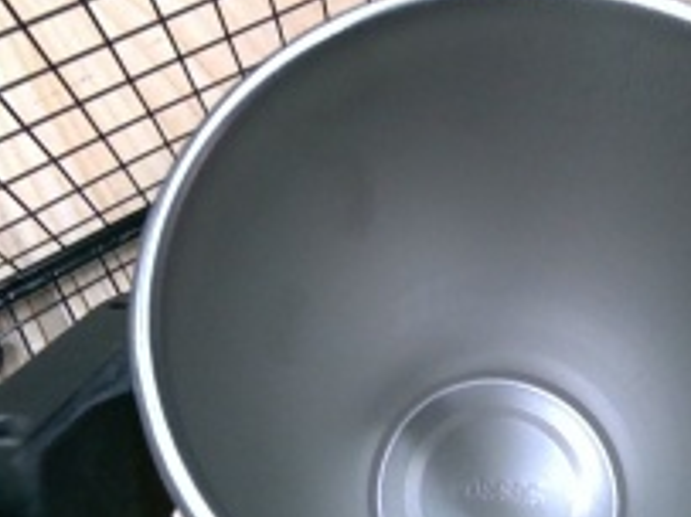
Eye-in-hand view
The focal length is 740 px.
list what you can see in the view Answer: A large round grey metal object with a shiny rim and a raised circle, a black wire grid, a light wood-like surface and a dark part at the lower left.
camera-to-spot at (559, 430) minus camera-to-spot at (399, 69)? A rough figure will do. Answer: 2 in
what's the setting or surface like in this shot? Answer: There's a black wire grid with a light wood-like surface showing behind it.
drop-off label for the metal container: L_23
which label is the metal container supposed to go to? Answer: L_23
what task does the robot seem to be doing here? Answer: It isn't clear, but the camera is held close over a round metal container, maybe to reach or inspect it.
